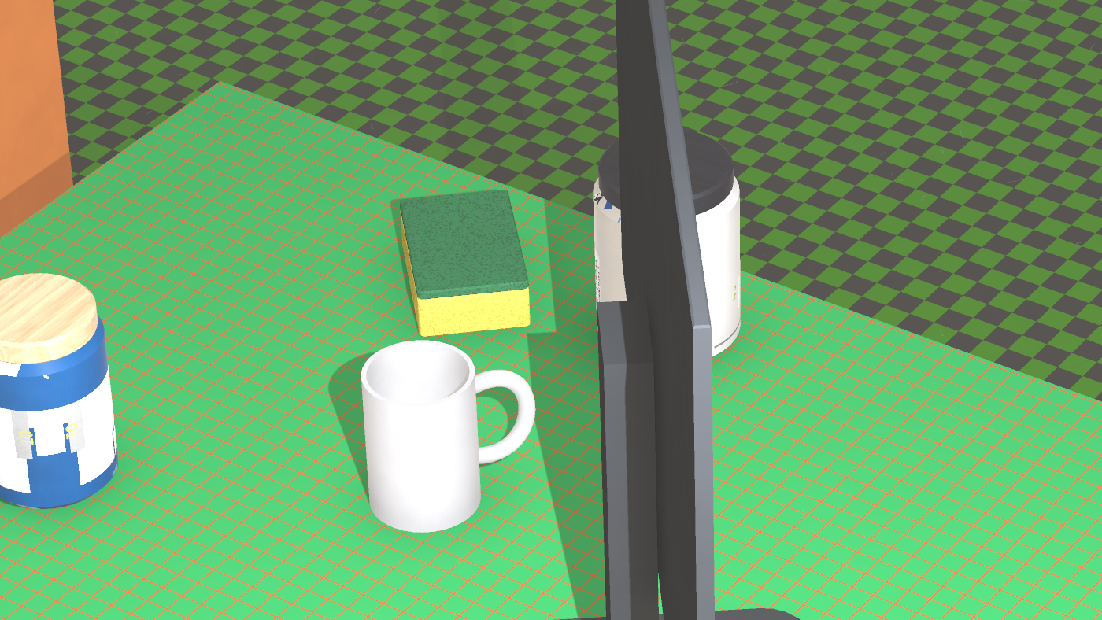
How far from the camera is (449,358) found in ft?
8.316

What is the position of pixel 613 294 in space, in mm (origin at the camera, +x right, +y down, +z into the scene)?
(38, -9, 2642)

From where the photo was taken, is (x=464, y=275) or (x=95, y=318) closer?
(x=95, y=318)

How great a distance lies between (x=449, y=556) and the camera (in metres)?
2.517

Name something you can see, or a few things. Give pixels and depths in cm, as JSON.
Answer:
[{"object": "sponge", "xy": [464, 263], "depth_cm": 270.0}, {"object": "jar", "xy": [53, 393], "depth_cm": 251.3}]

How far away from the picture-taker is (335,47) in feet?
14.469

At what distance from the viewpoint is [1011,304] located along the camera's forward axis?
13.143ft

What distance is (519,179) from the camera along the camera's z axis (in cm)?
420.1

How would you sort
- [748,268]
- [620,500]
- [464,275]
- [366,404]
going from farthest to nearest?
[748,268], [464,275], [366,404], [620,500]

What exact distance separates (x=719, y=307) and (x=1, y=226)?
643 millimetres

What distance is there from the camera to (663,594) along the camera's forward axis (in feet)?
7.383

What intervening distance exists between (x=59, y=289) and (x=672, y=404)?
595 mm

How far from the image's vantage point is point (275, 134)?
289.2cm

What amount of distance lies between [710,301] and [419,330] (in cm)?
18.7

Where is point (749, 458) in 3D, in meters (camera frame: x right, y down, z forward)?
(0.117, 0.087, 2.585)

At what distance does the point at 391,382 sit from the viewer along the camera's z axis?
2.545 m

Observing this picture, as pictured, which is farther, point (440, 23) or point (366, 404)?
point (440, 23)

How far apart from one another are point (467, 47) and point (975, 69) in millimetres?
509
